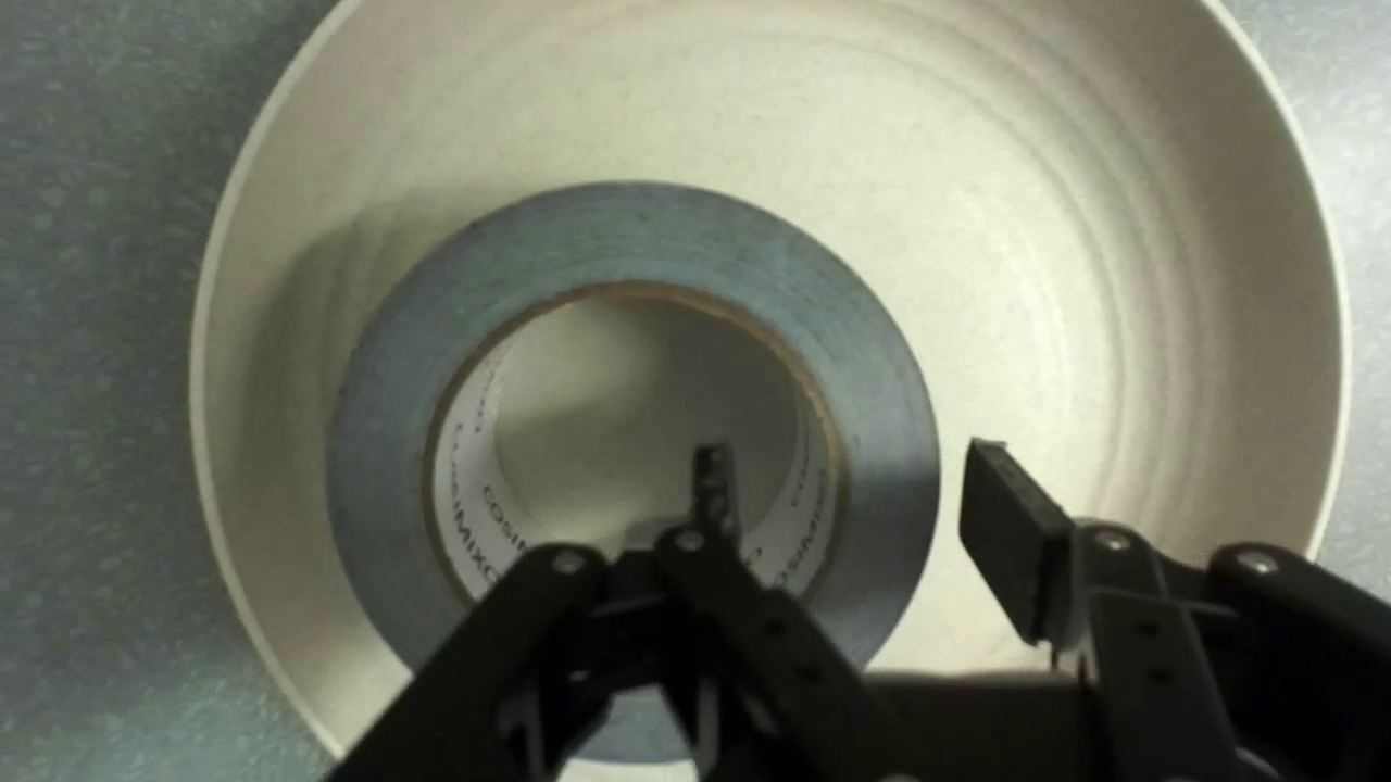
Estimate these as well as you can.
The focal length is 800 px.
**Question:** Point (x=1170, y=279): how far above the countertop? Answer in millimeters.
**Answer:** 0

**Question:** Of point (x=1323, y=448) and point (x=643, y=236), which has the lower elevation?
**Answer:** point (x=1323, y=448)

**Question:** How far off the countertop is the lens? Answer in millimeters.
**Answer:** 198

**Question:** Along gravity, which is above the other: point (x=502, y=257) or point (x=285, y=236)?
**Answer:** point (x=502, y=257)

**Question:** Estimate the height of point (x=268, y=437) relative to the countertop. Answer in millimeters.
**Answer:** 26

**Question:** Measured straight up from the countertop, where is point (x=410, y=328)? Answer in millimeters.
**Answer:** 51

